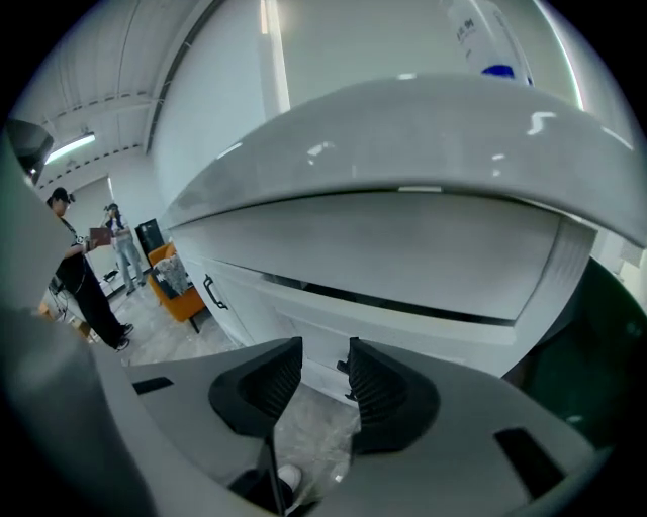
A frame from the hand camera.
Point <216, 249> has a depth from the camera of 26.4 cm.
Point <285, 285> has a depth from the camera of 20.8 cm.
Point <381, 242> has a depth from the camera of 10.7 cm.
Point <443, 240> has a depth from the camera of 8.4 cm.
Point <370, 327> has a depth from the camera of 14.3 cm.
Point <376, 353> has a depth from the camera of 7.5 cm.
